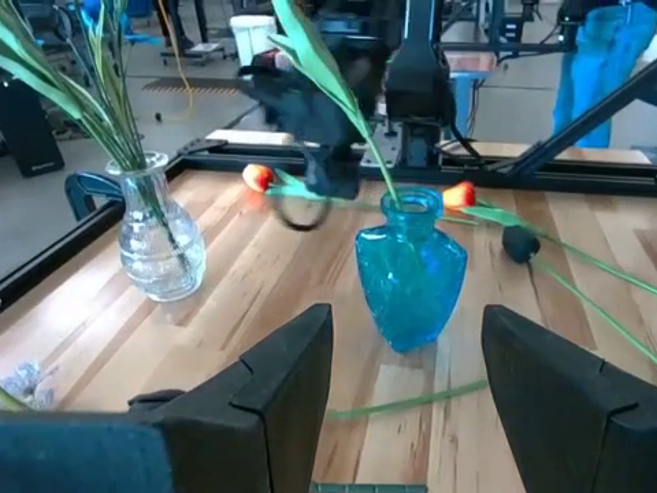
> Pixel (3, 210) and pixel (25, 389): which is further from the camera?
pixel (3, 210)
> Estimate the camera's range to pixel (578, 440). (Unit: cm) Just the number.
6.3
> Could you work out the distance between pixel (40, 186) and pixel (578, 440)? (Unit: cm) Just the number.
354.1
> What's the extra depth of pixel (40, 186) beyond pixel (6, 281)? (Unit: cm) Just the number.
257.0
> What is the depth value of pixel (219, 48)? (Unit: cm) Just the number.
560.5
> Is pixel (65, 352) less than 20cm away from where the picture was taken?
no
